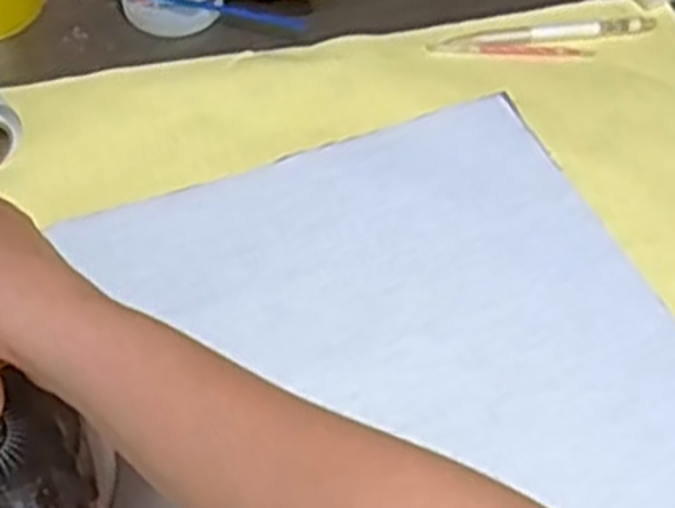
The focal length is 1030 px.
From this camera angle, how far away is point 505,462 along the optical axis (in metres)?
0.53

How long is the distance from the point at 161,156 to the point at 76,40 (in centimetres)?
13.0

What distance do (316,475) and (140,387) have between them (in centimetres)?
7.1

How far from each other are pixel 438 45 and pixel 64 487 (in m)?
0.40

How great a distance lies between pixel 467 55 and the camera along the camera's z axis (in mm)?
702

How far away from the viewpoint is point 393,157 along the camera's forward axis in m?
0.65

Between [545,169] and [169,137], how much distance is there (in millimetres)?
230

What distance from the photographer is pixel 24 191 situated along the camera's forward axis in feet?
1.98

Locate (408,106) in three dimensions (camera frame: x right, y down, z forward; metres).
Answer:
(0.043, -0.093, 0.674)

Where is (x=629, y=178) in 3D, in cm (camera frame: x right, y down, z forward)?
(17.0, -4.4, 64.2)

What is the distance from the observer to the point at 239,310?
567 mm

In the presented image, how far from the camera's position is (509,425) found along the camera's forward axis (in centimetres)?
54.2

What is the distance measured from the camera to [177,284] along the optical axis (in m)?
0.57

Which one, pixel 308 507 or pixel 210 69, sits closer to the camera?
pixel 308 507

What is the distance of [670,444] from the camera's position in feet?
1.76

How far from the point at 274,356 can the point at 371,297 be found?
0.07 metres

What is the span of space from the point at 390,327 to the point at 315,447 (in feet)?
0.81

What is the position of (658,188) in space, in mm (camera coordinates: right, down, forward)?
(186, -38, 640)

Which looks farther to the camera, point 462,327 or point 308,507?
point 462,327

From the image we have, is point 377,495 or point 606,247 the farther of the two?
point 606,247

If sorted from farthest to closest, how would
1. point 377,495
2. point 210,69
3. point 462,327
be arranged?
1. point 210,69
2. point 462,327
3. point 377,495

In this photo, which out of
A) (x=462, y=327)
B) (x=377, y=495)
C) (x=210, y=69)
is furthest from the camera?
(x=210, y=69)

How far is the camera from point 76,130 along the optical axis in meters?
0.63
